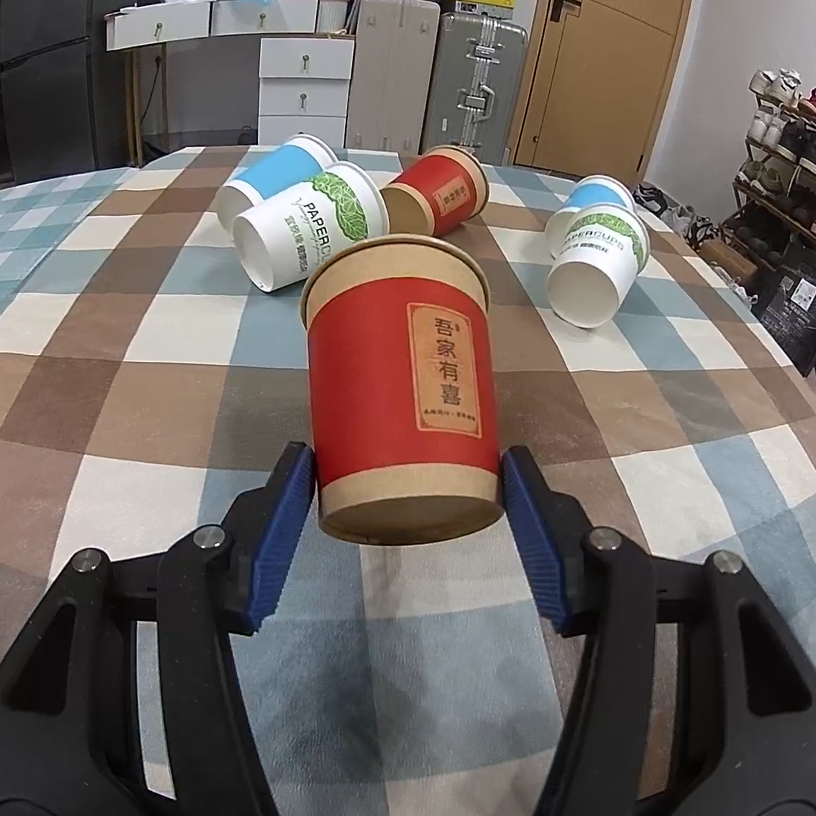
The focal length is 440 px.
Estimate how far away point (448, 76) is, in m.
1.802
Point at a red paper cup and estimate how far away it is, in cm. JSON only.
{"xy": [401, 385], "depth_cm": 11.6}
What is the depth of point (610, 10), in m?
2.003
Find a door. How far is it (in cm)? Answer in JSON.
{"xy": [609, 25], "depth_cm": 206.8}
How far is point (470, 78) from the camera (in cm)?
181.0
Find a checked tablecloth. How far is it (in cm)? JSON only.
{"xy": [136, 392], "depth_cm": 20.8}
